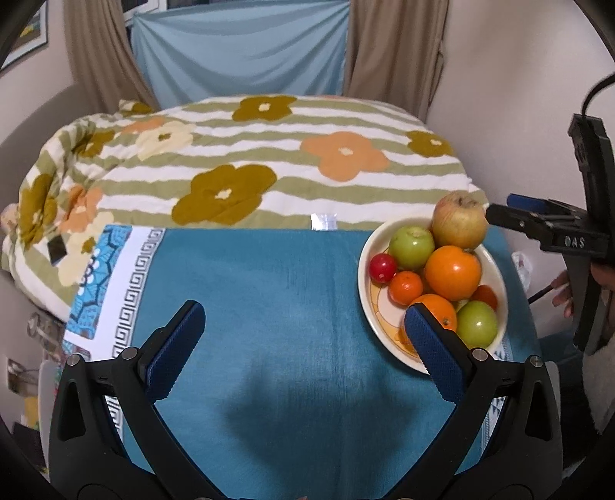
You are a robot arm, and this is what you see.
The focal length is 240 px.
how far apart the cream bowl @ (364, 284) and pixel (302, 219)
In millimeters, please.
roughly 355 millimeters

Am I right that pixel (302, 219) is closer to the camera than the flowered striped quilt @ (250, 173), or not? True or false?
true

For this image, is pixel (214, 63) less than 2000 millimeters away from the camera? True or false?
true

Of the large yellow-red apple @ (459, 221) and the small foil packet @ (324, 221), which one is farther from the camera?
the small foil packet

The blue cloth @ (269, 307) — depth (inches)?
roughly 9.4 inches

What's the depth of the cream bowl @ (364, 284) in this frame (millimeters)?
roughly 220 millimeters

